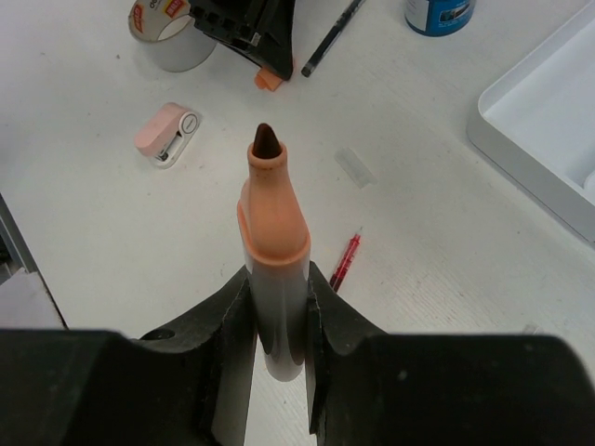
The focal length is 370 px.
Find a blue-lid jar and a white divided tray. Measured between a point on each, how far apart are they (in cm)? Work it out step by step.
Blue-lid jar: at (430, 18), depth ≈ 32.9 cm
White divided tray: at (532, 123), depth ≈ 30.5 cm
Difference in the image plane ≈ 12.9 cm
Depth difference = 32.9 - 30.5 = 2.4 cm
Straight-line distance = sqrt(difference in the image plane^2 + depth difference^2) = sqrt(12.9^2 + 2.4^2) = 13.1 cm
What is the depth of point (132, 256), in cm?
36.1
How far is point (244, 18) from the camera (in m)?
0.27
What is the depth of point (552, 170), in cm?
25.5
